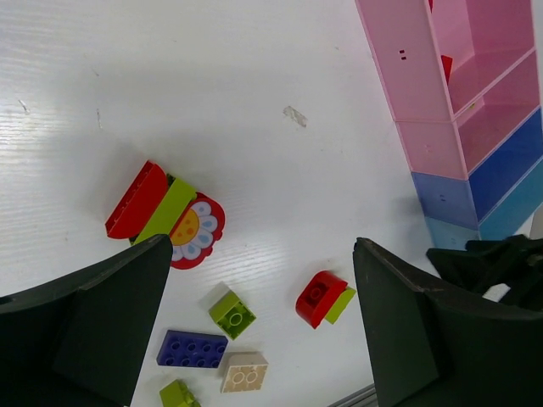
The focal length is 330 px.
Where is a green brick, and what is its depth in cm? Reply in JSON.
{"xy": [231, 314], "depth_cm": 31.9}
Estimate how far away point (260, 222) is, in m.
0.336
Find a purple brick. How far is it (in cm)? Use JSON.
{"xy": [185, 349], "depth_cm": 31.5}
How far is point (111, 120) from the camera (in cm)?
25.1
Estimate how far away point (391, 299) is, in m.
0.099
